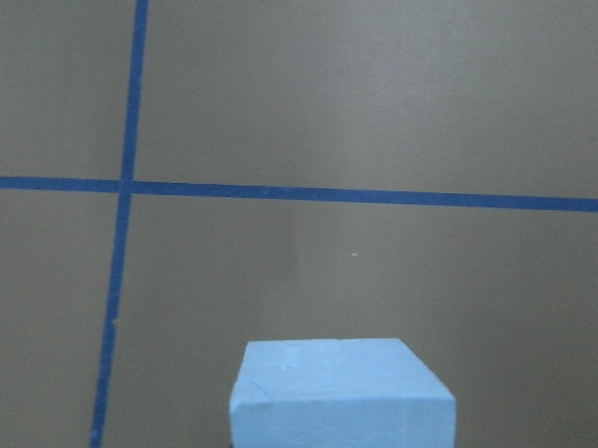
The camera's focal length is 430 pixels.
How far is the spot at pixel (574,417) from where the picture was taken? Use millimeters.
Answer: Looks like 317 mm.
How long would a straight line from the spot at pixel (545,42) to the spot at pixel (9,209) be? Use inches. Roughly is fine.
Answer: Best guess: 17 in.
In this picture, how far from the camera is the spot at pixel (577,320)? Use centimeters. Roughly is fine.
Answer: 32 cm.
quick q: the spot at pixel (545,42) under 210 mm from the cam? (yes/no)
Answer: no
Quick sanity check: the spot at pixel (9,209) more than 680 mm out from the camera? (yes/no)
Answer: no
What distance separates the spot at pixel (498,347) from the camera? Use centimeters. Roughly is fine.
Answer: That's 32 cm.
